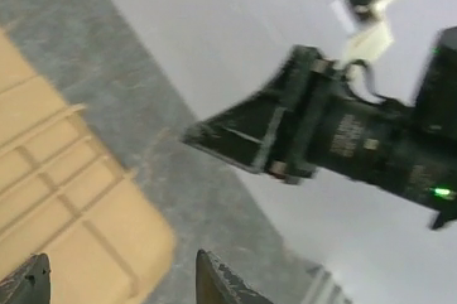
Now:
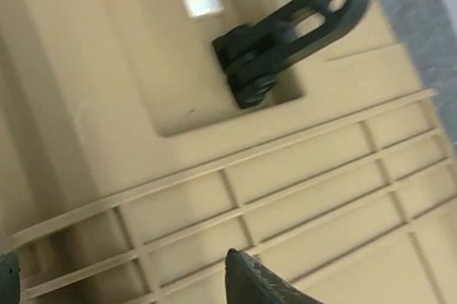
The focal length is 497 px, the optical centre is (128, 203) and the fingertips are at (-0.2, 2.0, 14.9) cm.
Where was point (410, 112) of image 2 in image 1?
[60, 128]
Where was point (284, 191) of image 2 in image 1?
out of view
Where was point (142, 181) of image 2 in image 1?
out of view
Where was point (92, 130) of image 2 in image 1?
out of view
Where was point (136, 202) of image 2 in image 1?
out of view
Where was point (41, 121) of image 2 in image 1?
out of view
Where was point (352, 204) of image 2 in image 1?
[27, 216]
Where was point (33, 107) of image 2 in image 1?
out of view
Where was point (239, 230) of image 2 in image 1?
out of view
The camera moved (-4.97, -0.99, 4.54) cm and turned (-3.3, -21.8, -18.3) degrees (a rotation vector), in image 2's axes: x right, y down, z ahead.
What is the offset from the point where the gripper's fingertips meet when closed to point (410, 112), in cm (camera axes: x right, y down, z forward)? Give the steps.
Same point in image 1: (60, 128)
Lens distortion: small
Without the rotation = (60, 128) rotated by (3.3, 21.8, 18.3) degrees = (283, 109)
Shift in x = 283 - 410 = -127 px
Pixels from centre = 283 - 128 = 155 px
Depth = (focal length × move right - pixels from centre × move ahead) / shift = (497 × (-4.97) - 155 × 4.54) / (-127) = (-2470.09 - 703.7) / (-127) = -3173.79 / (-127) = 25.0 cm
Right of the camera = (x - centre x) × depth / focal length = (410 - 128) × 25.0 / 497 = 14.2 cm
Down from the camera = (y - centre y) × depth / focal length = (112 - 203) × 25.0 / 497 = -4.6 cm
From the fingertips = (right, down, depth) - fingertips = (14.2, -4.6, 25.0) - (-0.2, 2.0, 14.9) = (14.4, -6.6, 10.1) cm
Is that point where the fingertips would close? no
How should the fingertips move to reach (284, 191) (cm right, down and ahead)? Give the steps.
Same point in image 1: out of view, so can't triangulate
Depth ≈ 20.0 cm
Right of the camera = (x - centre x) × depth / focal length = (284 - 128) × 20.0 / 497 = 6.3 cm
Down from the camera = (y - centre y) × depth / focal length = (191 - 203) × 20.0 / 497 = -0.5 cm
From the fingertips = (right, down, depth) - fingertips = (6.3, -0.5, 20.0) - (-0.2, 2.0, 14.9) = (6.5, -2.5, 5.1) cm
Is that point where the fingertips would close? no
